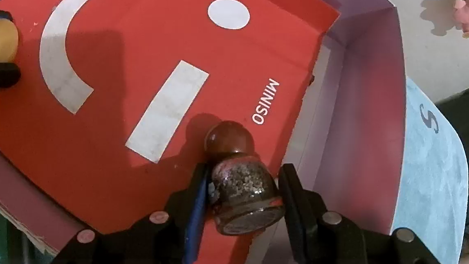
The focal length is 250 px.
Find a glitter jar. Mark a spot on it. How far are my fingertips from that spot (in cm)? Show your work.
Where the fingertips would meet: pixel (246, 176), depth ≈ 12.9 cm
Glitter jar: pixel (246, 203), depth ≈ 8.9 cm
Forward = object depth - fingertip depth = 8.9 - 12.9 = -4.0 cm
Right of the fingertips ≈ 0.0 cm
Down from the fingertips ≈ -0.1 cm
Total distance = sqrt(forward^2 + right^2 + down^2) = sqrt((-4.0)^2 + 0.0^2 + (-0.1)^2) = 4.0 cm
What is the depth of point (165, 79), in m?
0.147
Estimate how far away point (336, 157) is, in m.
0.145
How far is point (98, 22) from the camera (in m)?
0.145
